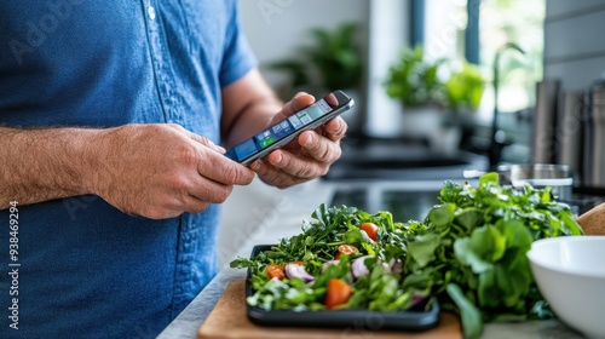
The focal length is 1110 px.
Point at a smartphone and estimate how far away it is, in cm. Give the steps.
Location: (291, 127)
Edges: (231, 159), (349, 97)
Span in the image = sqrt((349 - 231)**2 + (159 - 97)**2) = 133 px
Real span ~ 15.7 cm
Distance from the camera = focal length * real span / span in the image = 1110 * 15.7 / 133 = 131.0 cm
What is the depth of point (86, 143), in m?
1.294
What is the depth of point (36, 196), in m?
1.369
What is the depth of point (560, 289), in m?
1.060
